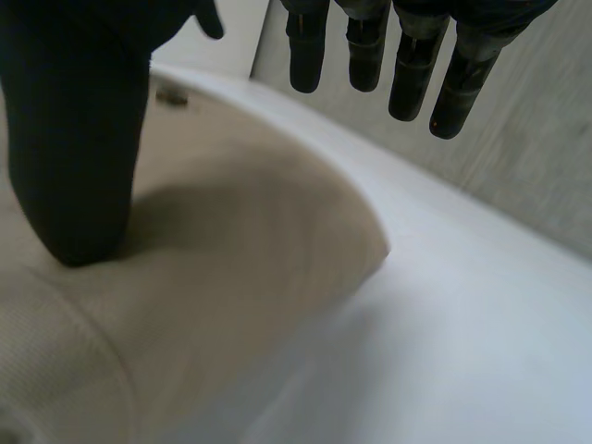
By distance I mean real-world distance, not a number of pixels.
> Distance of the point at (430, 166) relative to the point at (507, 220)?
14.9cm
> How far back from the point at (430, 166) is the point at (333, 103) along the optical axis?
12.3cm
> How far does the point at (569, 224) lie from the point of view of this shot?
50.0cm
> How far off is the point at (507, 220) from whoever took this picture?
54.6cm
